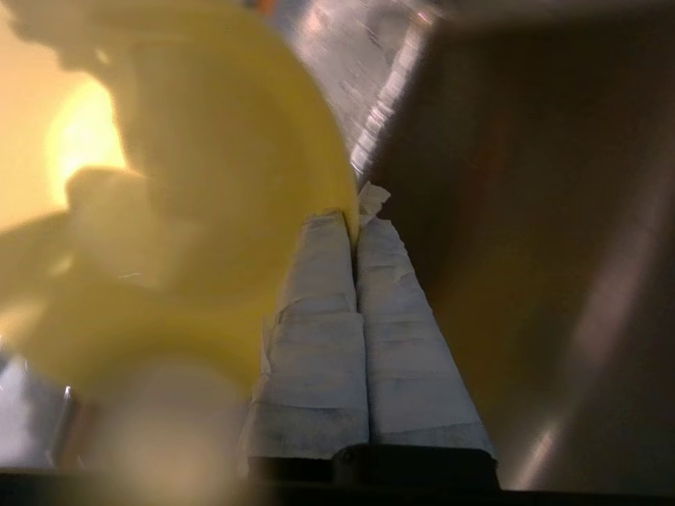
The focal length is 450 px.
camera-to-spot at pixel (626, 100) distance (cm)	16.8
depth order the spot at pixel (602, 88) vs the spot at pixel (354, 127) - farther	spot at pixel (354, 127)
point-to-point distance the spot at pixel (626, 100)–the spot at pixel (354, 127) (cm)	12.0
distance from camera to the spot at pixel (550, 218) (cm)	17.8
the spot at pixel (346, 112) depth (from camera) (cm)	23.4
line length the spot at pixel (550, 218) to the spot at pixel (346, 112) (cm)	11.2
